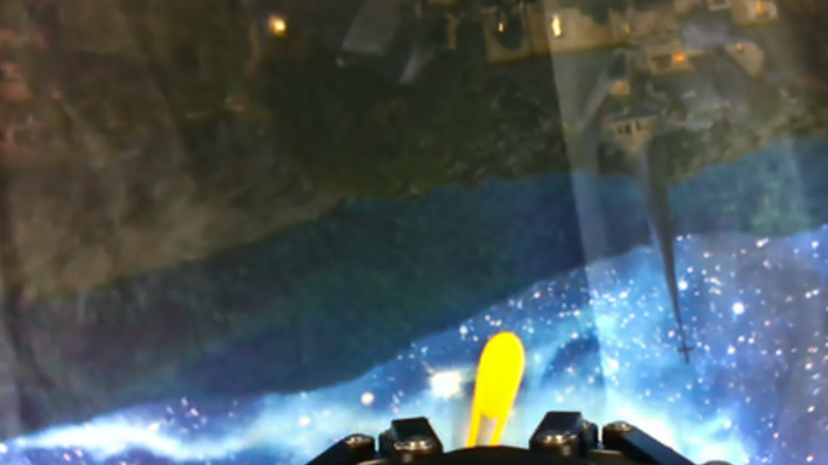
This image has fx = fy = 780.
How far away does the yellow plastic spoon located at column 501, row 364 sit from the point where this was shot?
~29.8 cm
